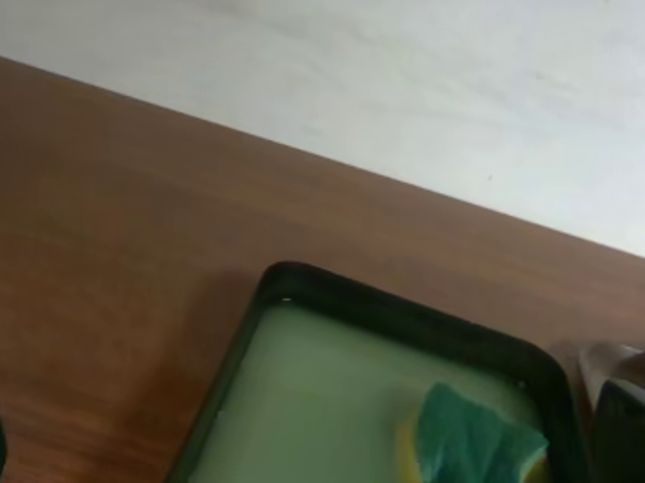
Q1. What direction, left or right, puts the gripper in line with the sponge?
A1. Right.

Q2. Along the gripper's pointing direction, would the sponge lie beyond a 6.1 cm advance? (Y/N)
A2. Y.

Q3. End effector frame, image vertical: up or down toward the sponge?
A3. Down.

